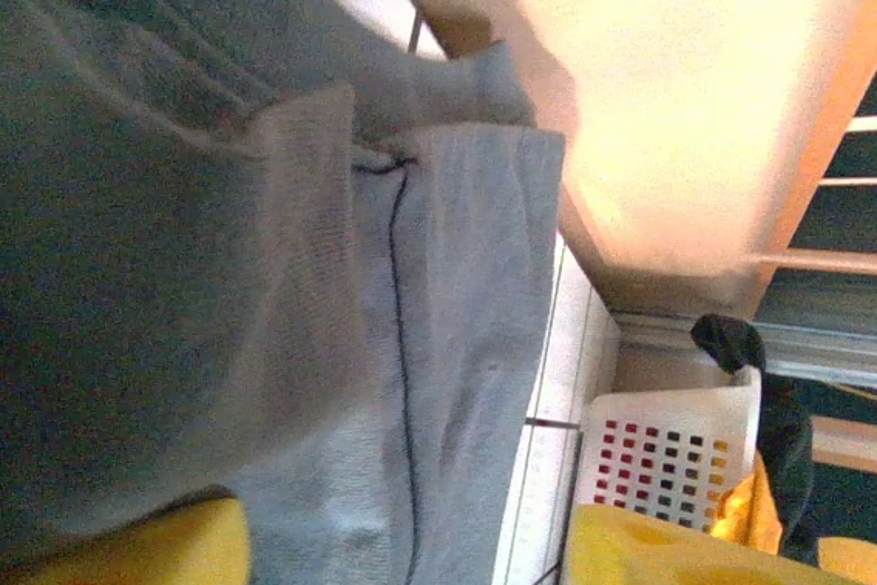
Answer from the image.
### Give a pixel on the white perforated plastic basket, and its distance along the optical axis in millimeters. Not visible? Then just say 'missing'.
column 664, row 462, 393 millimetres

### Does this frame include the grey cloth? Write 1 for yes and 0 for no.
1

